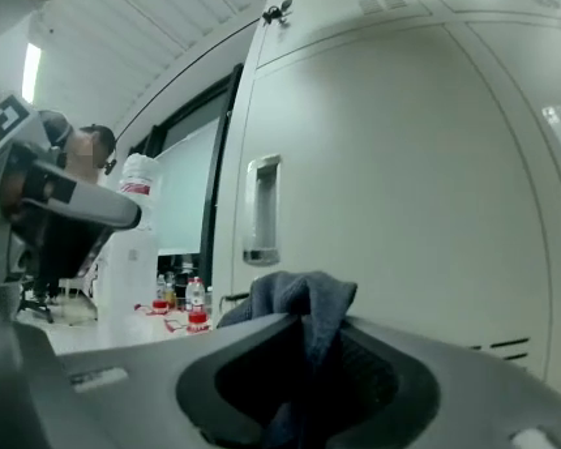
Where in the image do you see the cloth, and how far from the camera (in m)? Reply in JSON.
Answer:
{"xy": [302, 306], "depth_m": 0.101}

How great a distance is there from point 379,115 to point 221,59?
7.531 ft

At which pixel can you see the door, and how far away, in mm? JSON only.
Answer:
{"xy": [416, 169], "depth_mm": 122}

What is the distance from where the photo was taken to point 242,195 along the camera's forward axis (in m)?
0.211

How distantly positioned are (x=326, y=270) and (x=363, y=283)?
29mm

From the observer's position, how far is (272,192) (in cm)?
18.9

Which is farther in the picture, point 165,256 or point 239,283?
point 165,256

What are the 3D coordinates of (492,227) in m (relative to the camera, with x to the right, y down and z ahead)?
(0.139, 0.004, 0.086)

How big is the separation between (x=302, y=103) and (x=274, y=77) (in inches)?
3.31

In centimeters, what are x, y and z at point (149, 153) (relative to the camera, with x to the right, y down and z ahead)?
(-194.5, -100.5, 259.7)

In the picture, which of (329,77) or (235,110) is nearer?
(329,77)

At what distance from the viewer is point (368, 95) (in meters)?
0.153

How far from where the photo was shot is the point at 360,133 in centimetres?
15.1

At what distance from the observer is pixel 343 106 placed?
16.6 cm

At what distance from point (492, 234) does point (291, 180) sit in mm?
167

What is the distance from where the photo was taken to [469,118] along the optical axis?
0.332 ft

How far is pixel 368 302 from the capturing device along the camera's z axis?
0.125 m

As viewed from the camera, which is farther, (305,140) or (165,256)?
(165,256)

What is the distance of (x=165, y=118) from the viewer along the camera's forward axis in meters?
2.488
